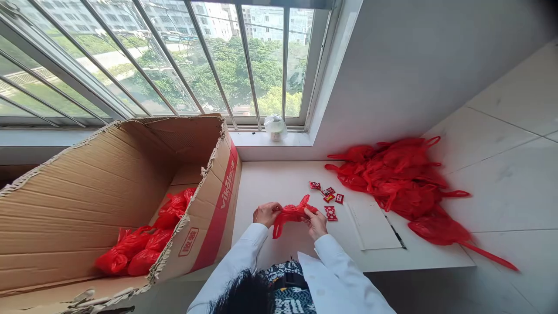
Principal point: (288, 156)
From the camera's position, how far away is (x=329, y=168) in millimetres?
774

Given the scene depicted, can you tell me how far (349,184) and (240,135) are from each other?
65.6cm

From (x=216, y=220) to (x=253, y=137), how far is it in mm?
520

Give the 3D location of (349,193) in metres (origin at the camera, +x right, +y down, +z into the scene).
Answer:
(0.301, 0.242, 0.675)

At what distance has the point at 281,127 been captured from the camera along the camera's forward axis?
64.3 centimetres

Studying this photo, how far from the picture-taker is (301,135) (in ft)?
2.508

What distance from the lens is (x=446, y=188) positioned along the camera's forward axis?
2.028 ft

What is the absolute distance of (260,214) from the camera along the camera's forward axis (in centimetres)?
40.2

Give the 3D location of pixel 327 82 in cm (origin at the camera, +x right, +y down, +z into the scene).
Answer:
(14.9, -36.4, 51.2)

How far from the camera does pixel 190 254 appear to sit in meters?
0.269

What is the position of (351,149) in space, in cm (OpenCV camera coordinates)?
(32.6, -5.2, 71.0)

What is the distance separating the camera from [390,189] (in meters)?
0.637

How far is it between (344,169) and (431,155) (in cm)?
36.5

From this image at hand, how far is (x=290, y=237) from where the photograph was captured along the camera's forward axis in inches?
24.34

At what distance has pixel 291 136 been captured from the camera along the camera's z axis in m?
0.764
